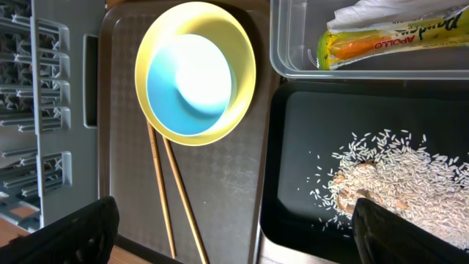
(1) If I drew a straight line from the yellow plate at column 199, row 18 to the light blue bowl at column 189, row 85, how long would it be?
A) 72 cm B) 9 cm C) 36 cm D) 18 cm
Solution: B) 9 cm
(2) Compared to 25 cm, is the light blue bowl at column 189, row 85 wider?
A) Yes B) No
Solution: B) No
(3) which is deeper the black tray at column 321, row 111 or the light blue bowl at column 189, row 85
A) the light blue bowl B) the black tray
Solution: A) the light blue bowl
